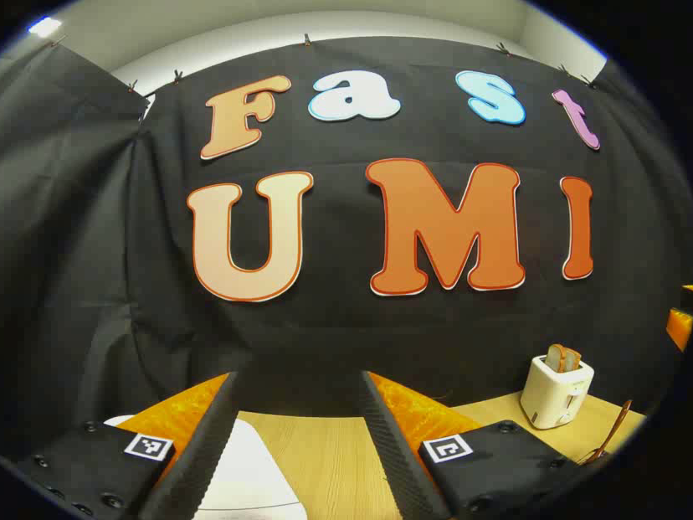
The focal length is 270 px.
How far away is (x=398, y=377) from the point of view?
22.48 inches

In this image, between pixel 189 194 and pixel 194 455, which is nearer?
pixel 194 455

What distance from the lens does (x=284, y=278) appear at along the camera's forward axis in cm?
54.3

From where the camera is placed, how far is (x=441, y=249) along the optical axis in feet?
1.707

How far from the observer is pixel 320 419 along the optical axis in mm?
596

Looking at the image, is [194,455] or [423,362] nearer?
[194,455]

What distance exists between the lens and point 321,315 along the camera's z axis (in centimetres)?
55.6

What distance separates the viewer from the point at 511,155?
50.6 cm

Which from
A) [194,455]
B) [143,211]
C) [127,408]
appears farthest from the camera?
[143,211]

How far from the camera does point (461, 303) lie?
546 millimetres

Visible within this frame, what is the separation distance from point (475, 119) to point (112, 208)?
108.6 cm

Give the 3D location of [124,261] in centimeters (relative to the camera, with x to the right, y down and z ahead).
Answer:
(-67.5, 0.4, 61.5)

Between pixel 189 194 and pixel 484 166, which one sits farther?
pixel 189 194

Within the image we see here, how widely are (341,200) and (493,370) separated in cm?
57.4

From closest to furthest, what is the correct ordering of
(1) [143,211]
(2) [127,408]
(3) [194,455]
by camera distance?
(3) [194,455]
(2) [127,408]
(1) [143,211]

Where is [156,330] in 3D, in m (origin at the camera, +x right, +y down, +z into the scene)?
(-0.536, 0.234, 0.601)

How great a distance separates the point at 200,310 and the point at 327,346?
13.39 inches

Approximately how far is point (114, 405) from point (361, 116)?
1113mm

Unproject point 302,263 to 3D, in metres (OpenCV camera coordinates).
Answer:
(-0.091, 0.008, 0.552)

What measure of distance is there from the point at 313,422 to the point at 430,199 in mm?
665

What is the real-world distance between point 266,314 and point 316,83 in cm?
70.4

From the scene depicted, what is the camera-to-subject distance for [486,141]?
0.515 meters

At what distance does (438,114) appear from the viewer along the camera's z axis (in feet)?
1.744
